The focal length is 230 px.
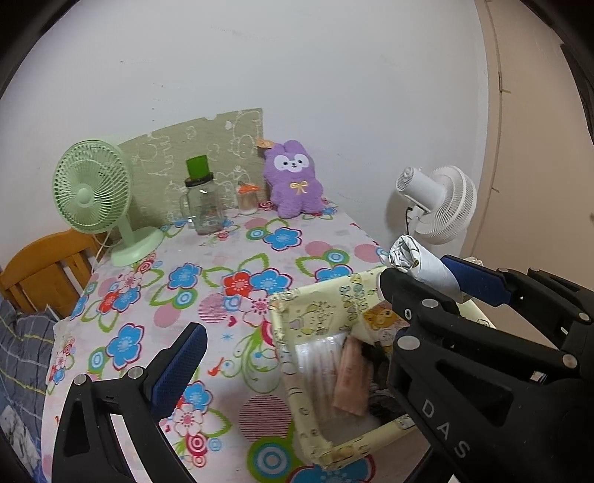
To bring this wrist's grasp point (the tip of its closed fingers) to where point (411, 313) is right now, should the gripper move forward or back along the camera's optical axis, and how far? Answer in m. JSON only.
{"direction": "back", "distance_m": 0.049}

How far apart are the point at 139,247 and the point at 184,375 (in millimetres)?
523

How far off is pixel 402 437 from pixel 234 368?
20.8 cm

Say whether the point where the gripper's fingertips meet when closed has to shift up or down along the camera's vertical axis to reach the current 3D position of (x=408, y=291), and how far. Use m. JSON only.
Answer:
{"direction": "up", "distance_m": 0.020}

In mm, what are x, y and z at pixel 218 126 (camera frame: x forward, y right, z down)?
(508, -217, -355)

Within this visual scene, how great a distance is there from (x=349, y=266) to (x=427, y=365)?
35.0cm

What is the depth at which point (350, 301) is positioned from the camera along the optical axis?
0.778 feet

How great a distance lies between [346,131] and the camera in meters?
0.616

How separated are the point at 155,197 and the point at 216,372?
544mm

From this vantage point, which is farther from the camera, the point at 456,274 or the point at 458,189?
the point at 458,189

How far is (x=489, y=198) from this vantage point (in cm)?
80.5

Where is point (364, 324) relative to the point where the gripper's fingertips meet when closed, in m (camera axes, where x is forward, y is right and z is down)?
(0.060, 0.058, 0.022)

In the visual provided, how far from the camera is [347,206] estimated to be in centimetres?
76.9

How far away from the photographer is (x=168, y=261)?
1.459ft

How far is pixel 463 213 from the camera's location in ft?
1.772

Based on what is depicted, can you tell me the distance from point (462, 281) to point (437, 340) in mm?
72

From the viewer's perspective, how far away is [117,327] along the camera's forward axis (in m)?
0.293

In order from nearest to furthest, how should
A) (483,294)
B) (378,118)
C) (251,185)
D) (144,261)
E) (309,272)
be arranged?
(483,294), (309,272), (144,261), (251,185), (378,118)

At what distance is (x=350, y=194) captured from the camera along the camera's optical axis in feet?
2.442

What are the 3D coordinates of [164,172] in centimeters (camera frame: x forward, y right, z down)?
(52.4, -37.6, -24.4)

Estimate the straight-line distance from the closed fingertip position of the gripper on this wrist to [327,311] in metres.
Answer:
0.112

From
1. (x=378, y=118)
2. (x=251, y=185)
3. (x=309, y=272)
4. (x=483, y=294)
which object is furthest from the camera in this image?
(x=378, y=118)

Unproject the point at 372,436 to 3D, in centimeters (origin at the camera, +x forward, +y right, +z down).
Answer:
(10.5, 4.5, 11.0)

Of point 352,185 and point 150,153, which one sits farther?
point 352,185

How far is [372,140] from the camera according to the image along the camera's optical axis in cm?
65.4

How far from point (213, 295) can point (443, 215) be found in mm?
666

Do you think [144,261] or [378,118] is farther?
[378,118]
